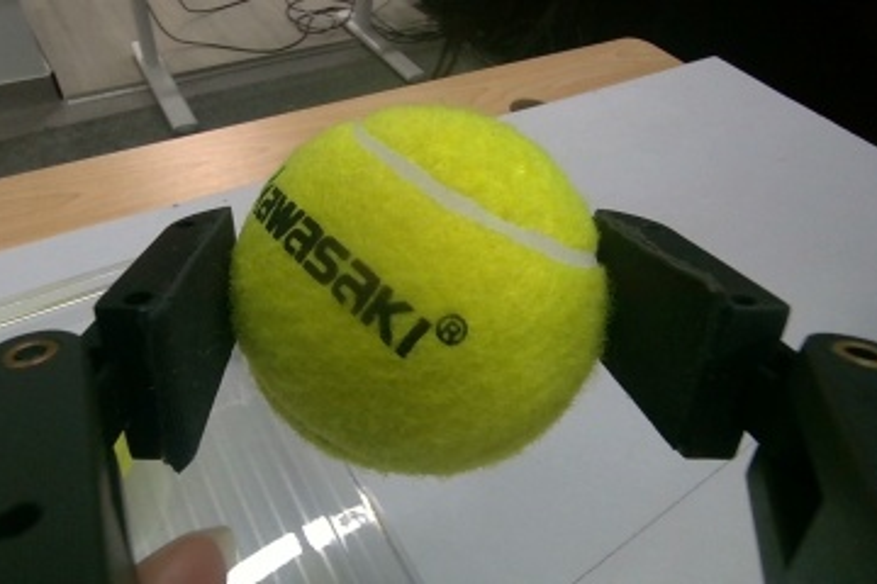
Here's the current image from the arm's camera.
To grasp the tennis ball at (417, 283), the gripper must open about 0.067 meters.
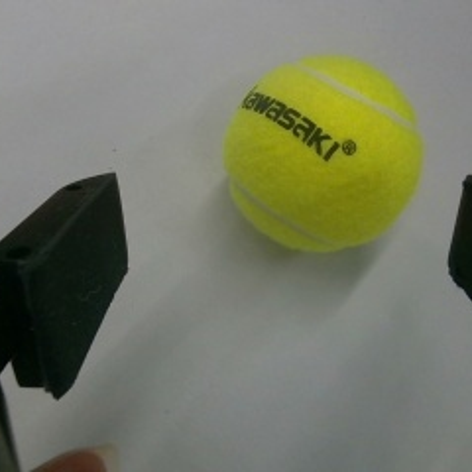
To grasp the yellow Kawasaki tennis ball, the gripper must open about 0.059 meters.
